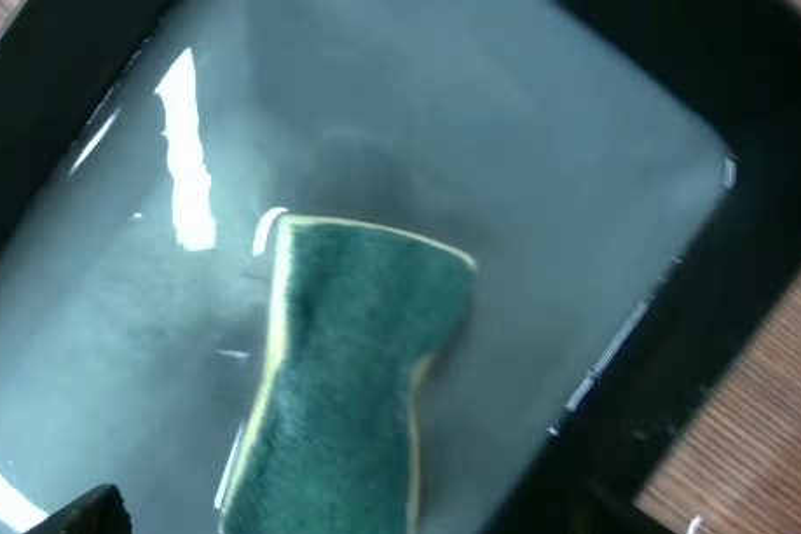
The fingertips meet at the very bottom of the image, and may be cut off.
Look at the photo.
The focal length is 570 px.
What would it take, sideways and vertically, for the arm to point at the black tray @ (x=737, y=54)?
right: 10.3 cm and up: 6.9 cm
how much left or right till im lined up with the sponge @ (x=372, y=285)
right: 0.6 cm
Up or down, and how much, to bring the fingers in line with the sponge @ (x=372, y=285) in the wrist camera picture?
up: 1.6 cm
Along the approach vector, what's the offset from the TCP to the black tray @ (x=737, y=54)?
9.4 cm
